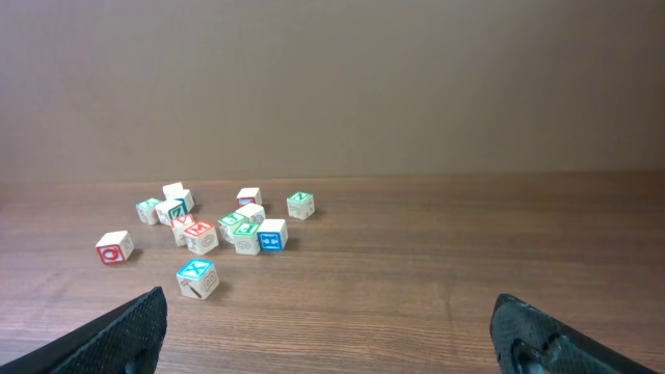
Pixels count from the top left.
is the blue-marked cube at (273,234) thinner than 22 mm across
Return a boolean. false
Guess how far the blue-marked cube at (273,234) is from the lens. 427 mm
